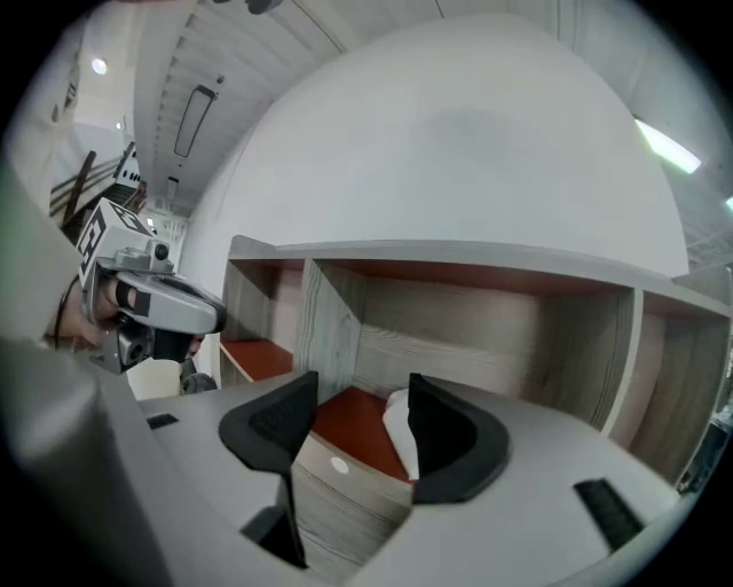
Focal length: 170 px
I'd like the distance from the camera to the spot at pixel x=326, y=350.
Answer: 9.3in.
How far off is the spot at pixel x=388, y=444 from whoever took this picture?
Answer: 6.5in.
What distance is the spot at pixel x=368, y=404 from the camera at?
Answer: 9.8in.
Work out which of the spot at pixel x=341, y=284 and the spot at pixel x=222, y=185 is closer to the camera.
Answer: The spot at pixel x=341, y=284.
